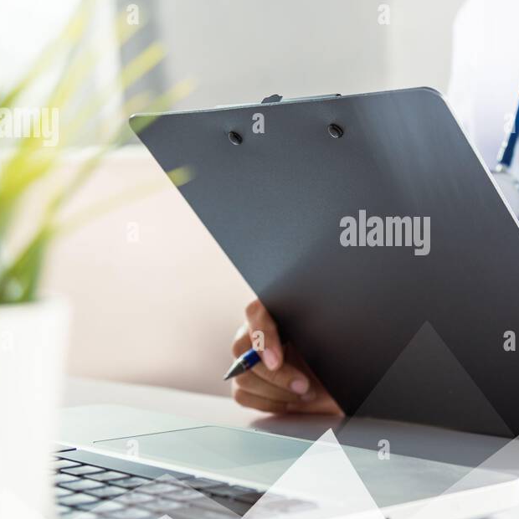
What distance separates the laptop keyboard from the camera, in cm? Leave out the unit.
86.9
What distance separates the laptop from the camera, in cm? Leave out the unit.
88.0
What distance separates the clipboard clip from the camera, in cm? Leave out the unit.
101.8
